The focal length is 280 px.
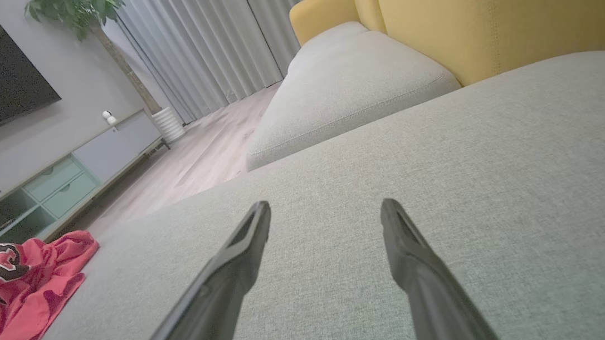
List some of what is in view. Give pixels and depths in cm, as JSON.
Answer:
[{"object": "curtains", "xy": [198, 37], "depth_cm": 365.5}]

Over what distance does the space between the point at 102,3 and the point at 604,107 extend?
3.722 m

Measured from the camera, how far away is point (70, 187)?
6.765 feet

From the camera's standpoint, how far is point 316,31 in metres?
2.705

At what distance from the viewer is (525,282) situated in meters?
0.149

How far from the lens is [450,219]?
20.6cm

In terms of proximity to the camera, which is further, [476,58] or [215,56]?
[215,56]

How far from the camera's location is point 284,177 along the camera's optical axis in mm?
392

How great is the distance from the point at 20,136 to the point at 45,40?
1.073 m

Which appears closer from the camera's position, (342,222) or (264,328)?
(264,328)

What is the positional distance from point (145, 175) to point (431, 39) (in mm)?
2643

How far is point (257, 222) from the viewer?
97 mm

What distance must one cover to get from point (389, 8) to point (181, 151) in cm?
231.0

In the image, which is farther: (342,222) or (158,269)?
(158,269)

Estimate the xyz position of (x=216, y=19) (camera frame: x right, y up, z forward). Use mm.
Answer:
(-1043, 1851, 3536)

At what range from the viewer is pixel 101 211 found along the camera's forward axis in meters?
2.298

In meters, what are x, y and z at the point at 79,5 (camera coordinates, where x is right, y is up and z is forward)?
(-2.145, 1.582, 2.776)

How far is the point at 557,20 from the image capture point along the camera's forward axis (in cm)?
43.9
